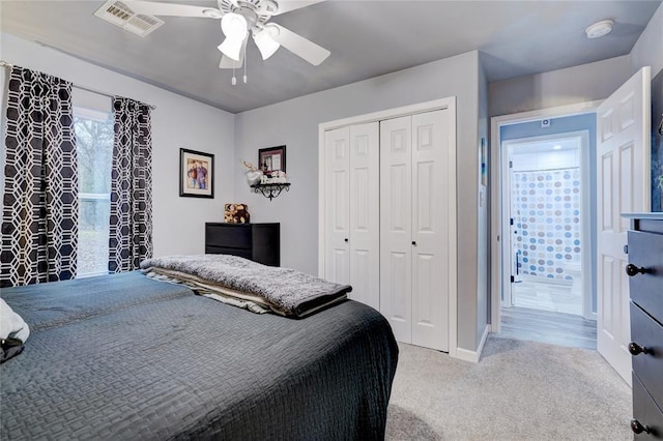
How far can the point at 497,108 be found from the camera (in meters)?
3.12

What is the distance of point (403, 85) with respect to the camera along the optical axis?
9.23 feet

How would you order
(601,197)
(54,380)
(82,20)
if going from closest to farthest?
(54,380) → (82,20) → (601,197)

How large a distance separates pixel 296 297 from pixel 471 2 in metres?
2.06

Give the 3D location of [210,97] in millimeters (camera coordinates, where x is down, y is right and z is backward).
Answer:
(-1361, -1338, -3461)

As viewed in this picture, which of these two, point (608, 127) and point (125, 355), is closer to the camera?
point (125, 355)

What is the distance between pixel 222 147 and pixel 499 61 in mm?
3074

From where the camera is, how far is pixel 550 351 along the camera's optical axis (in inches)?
103

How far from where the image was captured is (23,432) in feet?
1.72

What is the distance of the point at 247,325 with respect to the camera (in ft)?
3.52

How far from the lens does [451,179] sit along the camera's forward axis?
101 inches

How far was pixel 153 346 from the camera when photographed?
886mm

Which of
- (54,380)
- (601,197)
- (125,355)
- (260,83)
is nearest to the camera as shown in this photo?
(54,380)

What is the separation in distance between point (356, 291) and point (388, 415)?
1.37 metres

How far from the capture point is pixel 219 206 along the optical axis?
12.6ft

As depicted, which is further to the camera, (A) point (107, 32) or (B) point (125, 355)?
(A) point (107, 32)

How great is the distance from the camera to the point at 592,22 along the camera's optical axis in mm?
2117

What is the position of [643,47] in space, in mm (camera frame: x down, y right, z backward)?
(-1243, 2238, -2236)

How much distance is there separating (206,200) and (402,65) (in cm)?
255

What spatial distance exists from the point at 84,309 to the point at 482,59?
310 centimetres

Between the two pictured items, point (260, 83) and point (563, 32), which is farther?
point (260, 83)

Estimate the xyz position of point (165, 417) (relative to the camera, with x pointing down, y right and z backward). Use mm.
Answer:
(374, -315, -591)

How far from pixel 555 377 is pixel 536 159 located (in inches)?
180
